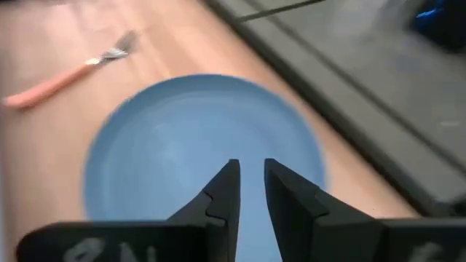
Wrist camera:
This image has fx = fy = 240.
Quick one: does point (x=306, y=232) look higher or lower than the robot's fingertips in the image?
lower
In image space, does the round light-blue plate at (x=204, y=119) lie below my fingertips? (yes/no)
no
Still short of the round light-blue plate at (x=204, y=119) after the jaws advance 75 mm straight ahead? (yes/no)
yes
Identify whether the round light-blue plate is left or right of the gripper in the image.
left
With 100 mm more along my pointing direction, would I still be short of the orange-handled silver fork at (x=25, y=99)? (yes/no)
yes
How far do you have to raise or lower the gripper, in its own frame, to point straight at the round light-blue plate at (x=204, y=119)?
33 mm down
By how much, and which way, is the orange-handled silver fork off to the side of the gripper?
271 mm left
